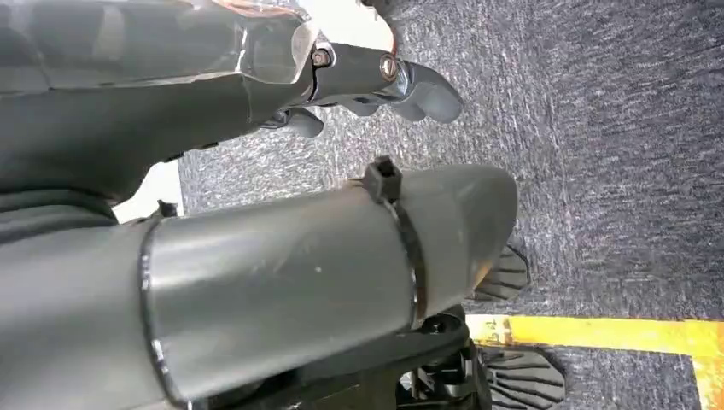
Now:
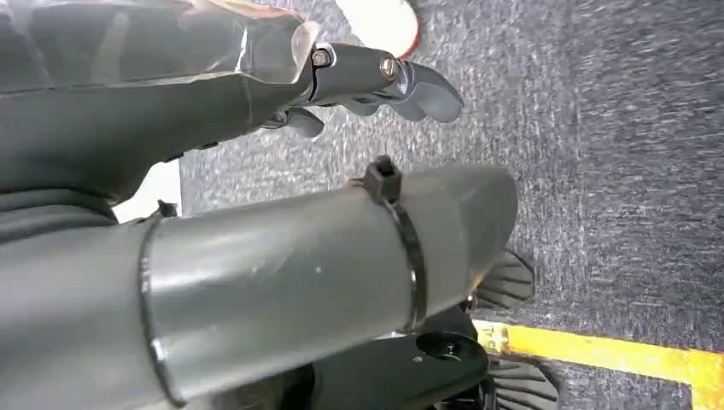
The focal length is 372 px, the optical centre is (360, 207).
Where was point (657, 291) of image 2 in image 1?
[647, 266]
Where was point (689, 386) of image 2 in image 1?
[689, 357]
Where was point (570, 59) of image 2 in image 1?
[538, 54]
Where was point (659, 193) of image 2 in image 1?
[636, 171]
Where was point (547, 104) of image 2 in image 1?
[521, 98]
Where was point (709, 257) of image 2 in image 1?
[691, 227]
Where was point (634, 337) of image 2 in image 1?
[631, 314]
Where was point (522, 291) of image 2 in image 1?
[518, 280]
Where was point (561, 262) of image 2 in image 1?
[552, 248]
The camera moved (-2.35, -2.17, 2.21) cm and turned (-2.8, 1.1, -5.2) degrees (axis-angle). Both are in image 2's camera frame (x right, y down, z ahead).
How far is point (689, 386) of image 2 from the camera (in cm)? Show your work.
In image 1: (689, 357)
Lens distortion: small
Without the rotation = (689, 357) rotated by (2.8, -1.1, 5.2) degrees = (657, 362)
Parallax in x = 657 - 689 = -32 px
Pixels from centre = 657 - 360 = 297 px
Depth = (focal length · move right - pixels from centre · move ahead) / parallax = (372 · (-2.35) - 297 · 2.21) / (-32) = (-874.2 - 656.37) / (-32) = -1530.57 / (-32) = 47.8 cm
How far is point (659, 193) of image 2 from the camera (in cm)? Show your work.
In image 1: (636, 171)
Lens distortion: small
Without the rotation = (636, 171) rotated by (2.8, -1.1, 5.2) degrees = (629, 178)
Parallax in x = 629 - 659 = -30 px
Pixels from centre = 629 - 360 = 269 px
Depth = (focal length · move right - pixels from centre · move ahead) / parallax = (372 · (-2.35) - 269 · 2.21) / (-30) = (-874.2 - 594.49) / (-30) = -1468.69 / (-30) = 49.0 cm
